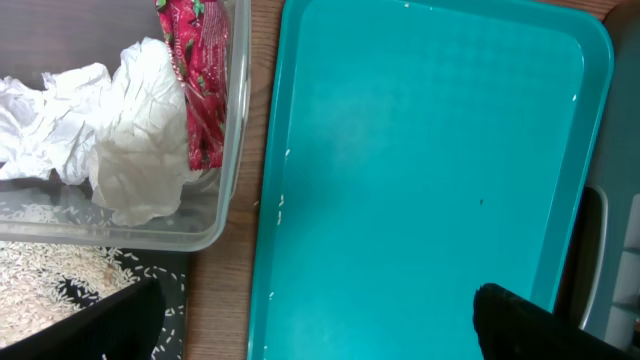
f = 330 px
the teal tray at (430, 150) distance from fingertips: 9.3 inches
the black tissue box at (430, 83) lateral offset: not visible
